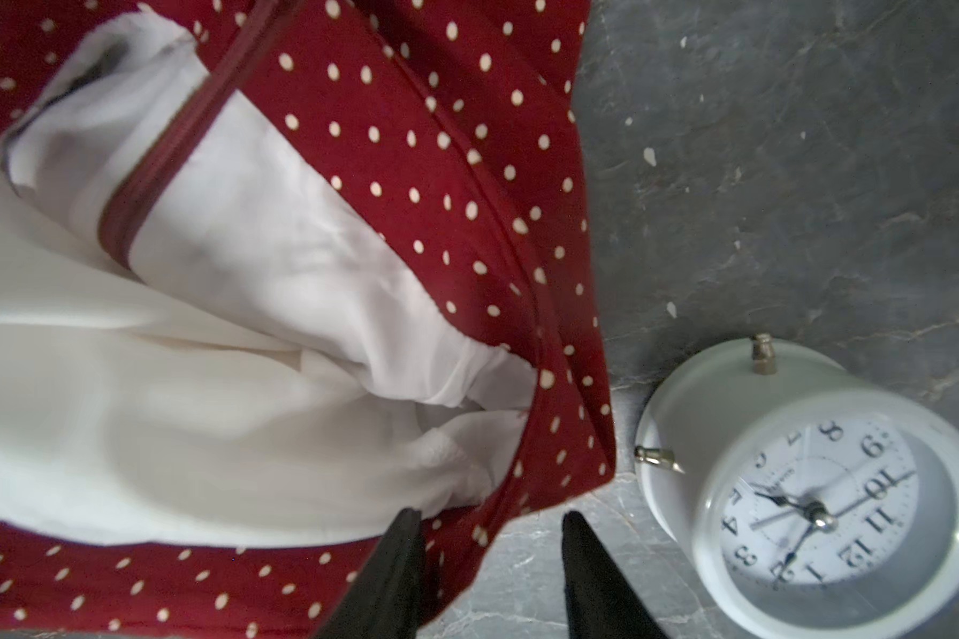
(1) Is the gap between the fingertips and the alarm clock smaller than 5 cm?
Solution: No.
